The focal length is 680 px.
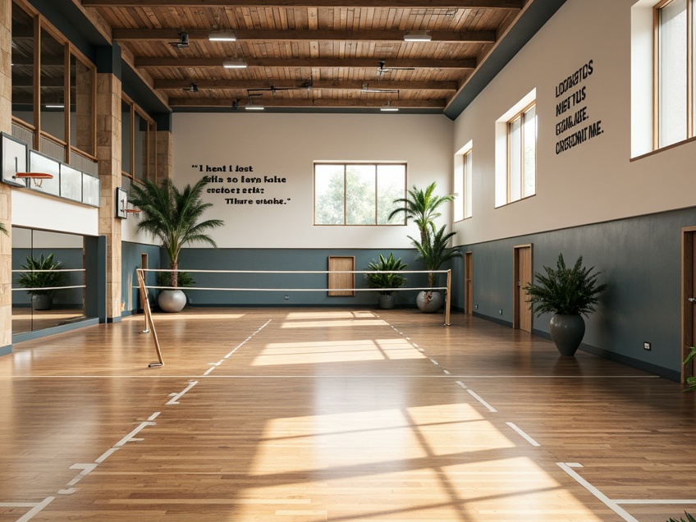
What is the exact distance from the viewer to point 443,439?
221 inches

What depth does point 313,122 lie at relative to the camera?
22.8m

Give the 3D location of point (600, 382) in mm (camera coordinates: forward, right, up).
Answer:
(8456, 3112, -1491)

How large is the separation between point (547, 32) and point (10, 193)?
10.1m

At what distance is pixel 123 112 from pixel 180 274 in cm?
530

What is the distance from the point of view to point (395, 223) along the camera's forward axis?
2304 centimetres

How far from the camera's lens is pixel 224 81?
20052 mm

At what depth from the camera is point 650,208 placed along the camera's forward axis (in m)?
9.00

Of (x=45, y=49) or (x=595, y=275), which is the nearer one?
(x=595, y=275)

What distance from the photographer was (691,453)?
17.0 ft

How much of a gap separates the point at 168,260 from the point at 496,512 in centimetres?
1958

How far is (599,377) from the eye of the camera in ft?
29.0

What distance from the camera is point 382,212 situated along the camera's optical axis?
75.8ft

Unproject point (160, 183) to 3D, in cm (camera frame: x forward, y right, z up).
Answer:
(2217, -611, 253)

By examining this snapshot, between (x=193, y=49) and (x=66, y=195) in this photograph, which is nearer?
(x=66, y=195)

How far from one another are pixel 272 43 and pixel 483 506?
1467 cm

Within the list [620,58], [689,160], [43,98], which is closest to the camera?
[689,160]

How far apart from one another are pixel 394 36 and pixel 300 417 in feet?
38.3

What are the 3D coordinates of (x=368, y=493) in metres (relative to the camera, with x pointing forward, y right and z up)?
(4.29, 0.13, -1.45)

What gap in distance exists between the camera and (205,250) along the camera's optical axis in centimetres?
2288

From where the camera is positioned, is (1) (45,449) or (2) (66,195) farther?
(2) (66,195)

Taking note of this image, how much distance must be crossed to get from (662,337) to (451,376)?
2.79 metres

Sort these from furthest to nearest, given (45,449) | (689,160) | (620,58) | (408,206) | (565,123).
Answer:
(408,206) → (565,123) → (620,58) → (689,160) → (45,449)
